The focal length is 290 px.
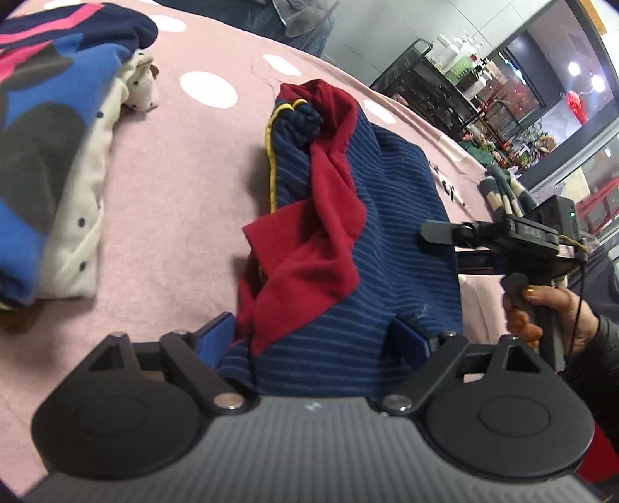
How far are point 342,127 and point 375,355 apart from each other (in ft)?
0.49

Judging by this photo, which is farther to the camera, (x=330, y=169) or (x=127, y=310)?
(x=330, y=169)

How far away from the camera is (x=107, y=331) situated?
0.391ft

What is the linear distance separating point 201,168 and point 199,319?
0.415 feet

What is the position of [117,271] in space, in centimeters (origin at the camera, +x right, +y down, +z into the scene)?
(-11.2, 1.4, 13.8)

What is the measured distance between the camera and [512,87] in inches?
123.09

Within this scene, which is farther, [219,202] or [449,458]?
[219,202]

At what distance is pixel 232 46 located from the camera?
36.7 cm

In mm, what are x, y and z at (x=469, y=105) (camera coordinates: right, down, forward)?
(677, -610, 983)

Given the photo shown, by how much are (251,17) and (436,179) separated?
746 millimetres

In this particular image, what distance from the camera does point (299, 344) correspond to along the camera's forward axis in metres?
0.12

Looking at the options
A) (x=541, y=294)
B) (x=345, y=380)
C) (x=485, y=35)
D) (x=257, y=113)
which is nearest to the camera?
(x=345, y=380)

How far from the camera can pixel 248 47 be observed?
0.39m

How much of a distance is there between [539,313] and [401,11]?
1.55 metres

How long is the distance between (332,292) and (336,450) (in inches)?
3.54

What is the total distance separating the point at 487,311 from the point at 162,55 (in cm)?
53.5

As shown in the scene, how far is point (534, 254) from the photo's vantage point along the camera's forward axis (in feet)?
0.64

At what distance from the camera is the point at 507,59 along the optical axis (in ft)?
9.19

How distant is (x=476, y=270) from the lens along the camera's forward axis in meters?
0.26

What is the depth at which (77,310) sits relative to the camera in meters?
0.11

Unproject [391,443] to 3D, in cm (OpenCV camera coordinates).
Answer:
(1.6, 3.9, 4.6)

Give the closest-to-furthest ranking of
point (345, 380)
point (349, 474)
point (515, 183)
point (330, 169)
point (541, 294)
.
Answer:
point (349, 474) < point (345, 380) < point (330, 169) < point (541, 294) < point (515, 183)

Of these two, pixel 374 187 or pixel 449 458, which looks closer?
pixel 449 458
